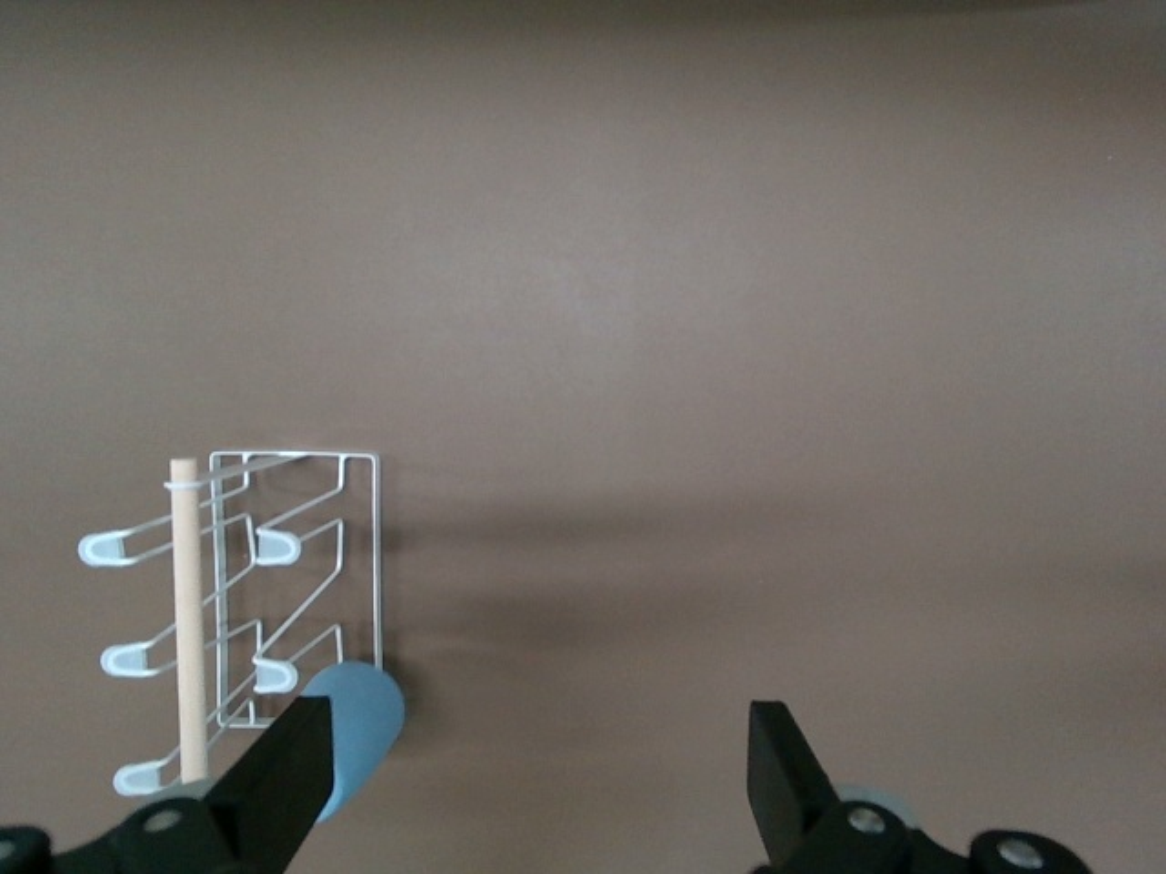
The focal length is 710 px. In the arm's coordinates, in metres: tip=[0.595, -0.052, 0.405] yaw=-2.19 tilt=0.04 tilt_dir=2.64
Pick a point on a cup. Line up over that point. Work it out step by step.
Cup: at (350, 731)
Going straight down, the gripper lands at: (574, 459)
Offset right in the image ≈ -0.154 m
Offset up in the image ≈ -0.170 m
Image right, in the arm's axes = (cos(yaw), sin(yaw)) = (cos(-2.19), sin(-2.19)) = (-0.580, -0.814)
Image up, in the arm's axes = (-sin(yaw), cos(yaw)) = (0.814, -0.580)
Move = offset right · image right + offset up · image up = -0.154 · (-0.580, -0.814) + (-0.170) · (0.814, -0.580) = (-0.049, 0.224) m
Target = tip + move = (0.595, -0.052) + (-0.049, 0.224) = (0.546, 0.172) m
Length of the move = √((-0.049)² + 0.224²) = 0.229 m
Lined up already (within 0.02 m)? 0.229 ≥ 0.02, so no
